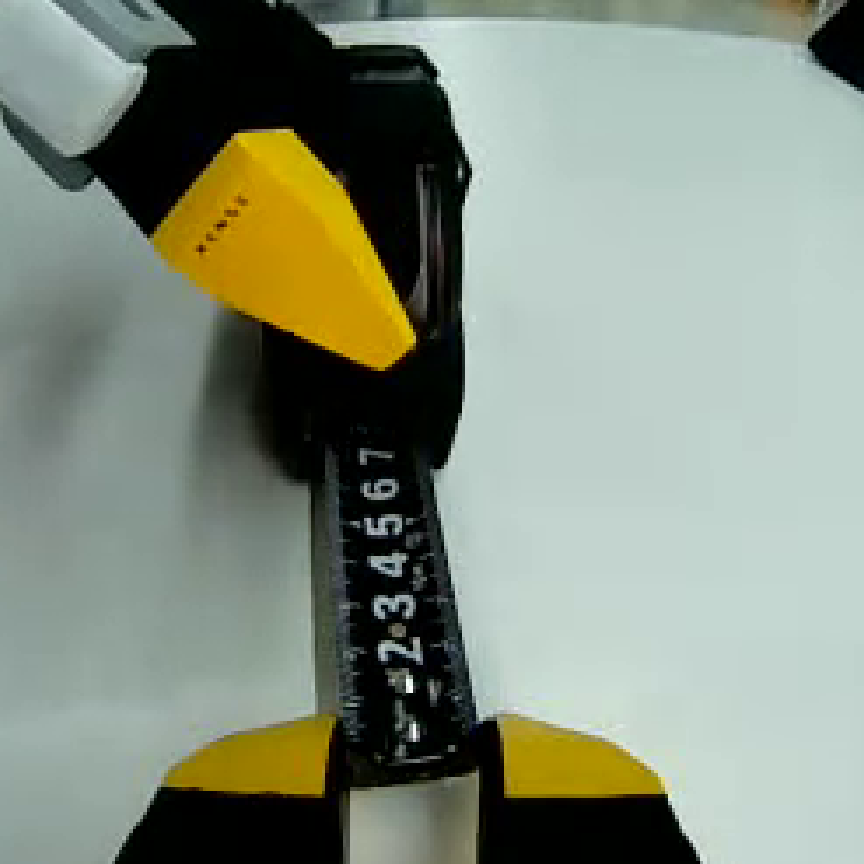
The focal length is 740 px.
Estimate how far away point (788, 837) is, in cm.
10.4
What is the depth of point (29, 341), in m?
0.219
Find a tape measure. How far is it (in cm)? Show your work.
Location: (393, 617)
Endpoints: (329, 612), (453, 593)
Apparent span = sqrt((453 - 329)^2 + (612 - 593)^2) = 125 px
Actual span: about 2.3 cm
Depth = focal length * actual span / apparent span = 740 * 2.3 / 125 = 13.6 cm
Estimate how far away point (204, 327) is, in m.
0.226
